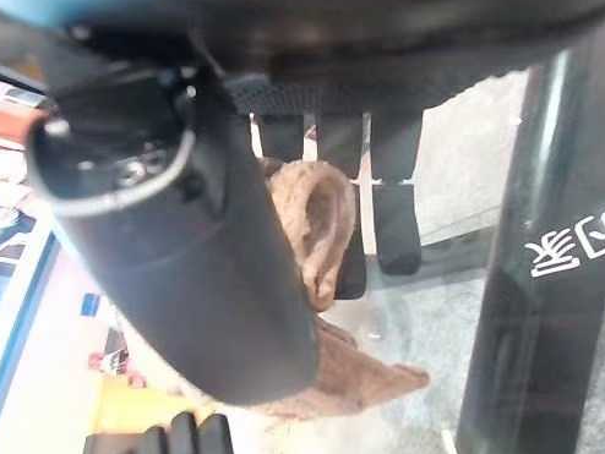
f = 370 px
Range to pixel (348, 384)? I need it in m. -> Its depth is about 0.141 meters.
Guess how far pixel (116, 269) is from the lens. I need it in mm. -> The camera is 62 millimeters from pixel (116, 269).
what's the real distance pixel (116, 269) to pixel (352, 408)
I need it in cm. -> Around 11.8 centimeters, point to point.
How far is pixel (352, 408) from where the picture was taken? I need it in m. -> Pixel (352, 408) sits about 0.148 meters away.
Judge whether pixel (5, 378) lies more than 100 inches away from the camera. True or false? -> false
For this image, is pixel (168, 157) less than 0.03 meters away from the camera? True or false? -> false
